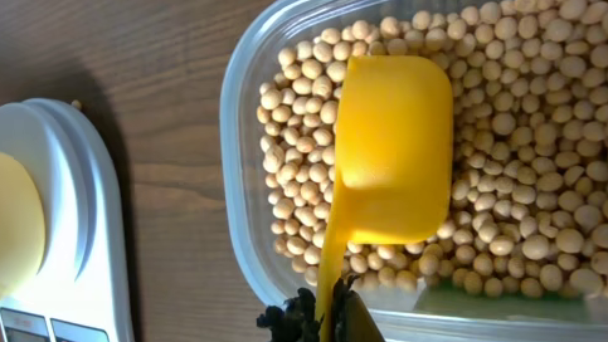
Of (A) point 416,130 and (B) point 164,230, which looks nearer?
(A) point 416,130

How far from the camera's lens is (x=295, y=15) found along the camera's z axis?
13.9 centimetres

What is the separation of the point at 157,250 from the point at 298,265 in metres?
0.158

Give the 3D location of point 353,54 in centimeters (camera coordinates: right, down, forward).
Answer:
(1.8, -4.1, 14.6)

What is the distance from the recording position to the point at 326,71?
0.494 feet

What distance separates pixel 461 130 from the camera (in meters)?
0.135

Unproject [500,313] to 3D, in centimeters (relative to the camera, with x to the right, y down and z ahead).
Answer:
(5.9, 4.3, 12.0)

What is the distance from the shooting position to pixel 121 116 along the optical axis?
0.943 ft

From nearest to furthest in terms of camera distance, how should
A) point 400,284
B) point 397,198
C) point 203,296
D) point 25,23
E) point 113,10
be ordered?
point 397,198 < point 400,284 < point 203,296 < point 113,10 < point 25,23

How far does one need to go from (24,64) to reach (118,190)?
162 mm

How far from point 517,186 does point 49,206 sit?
0.891ft

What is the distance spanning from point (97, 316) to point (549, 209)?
0.910 feet

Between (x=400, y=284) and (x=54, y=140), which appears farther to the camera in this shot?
(x=54, y=140)

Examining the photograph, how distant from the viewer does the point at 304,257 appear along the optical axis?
0.497ft

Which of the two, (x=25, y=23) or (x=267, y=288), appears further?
(x=25, y=23)

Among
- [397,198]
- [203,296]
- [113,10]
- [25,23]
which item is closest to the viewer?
[397,198]

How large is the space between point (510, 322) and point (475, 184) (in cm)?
4.3

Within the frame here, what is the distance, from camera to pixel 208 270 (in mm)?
254

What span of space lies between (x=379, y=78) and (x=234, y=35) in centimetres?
13.9

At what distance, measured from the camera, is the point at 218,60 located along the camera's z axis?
24.4 centimetres

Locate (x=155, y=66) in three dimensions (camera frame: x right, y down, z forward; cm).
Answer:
(-9.7, -6.9, 27.0)

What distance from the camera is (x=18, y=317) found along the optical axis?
327 millimetres

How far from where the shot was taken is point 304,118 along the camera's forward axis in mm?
154
